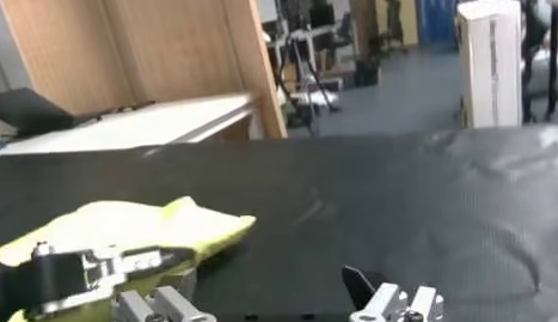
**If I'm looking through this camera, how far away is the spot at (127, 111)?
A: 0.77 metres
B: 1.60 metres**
B

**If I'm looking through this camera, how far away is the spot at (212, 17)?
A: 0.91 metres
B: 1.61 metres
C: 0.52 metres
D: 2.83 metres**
B

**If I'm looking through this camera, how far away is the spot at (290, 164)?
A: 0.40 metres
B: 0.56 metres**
B

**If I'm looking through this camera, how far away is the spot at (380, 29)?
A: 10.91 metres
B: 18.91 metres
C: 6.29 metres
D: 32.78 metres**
C

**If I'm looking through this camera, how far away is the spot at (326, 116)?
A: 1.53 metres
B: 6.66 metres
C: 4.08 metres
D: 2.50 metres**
C

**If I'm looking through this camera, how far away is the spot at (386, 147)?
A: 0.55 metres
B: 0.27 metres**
A

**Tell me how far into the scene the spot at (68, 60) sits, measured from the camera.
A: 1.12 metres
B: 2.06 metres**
B

